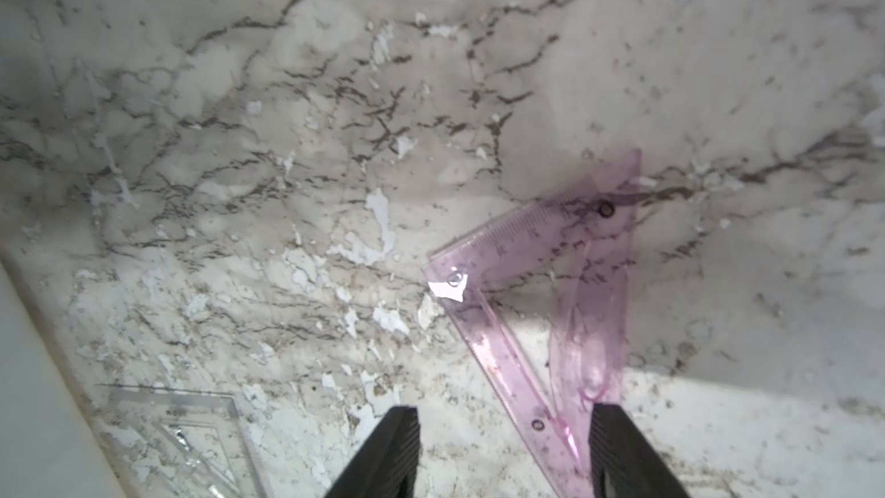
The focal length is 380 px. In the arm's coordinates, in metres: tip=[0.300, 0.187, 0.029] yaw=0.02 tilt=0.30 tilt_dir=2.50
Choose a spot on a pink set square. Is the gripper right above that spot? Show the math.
Pink set square: pixel (555, 300)
Where the gripper would land: (515, 366)
Gap right in the image ~ 0.011 m
Gap up in the image ~ 0.023 m
Image right, in the arm's axes = (cos(yaw), sin(yaw)) = (cos(0.02), sin(0.02)) = (1.000, 0.020)
Image up, in the arm's axes = (-sin(yaw), cos(yaw)) = (-0.020, 1.000)
Move = gap right * image right + gap up * image up = 0.011 * (1.000, 0.020) + 0.023 * (-0.020, 1.000) = (0.011, 0.023) m
Goal = tip + move = (0.300, 0.187) + (0.011, 0.023) = (0.311, 0.210) m
Distance to move = sqrt(0.011**2 + 0.023**2) = 0.025 m
Lined up (within 0.02 m)? 0.025 >= 0.02, so no
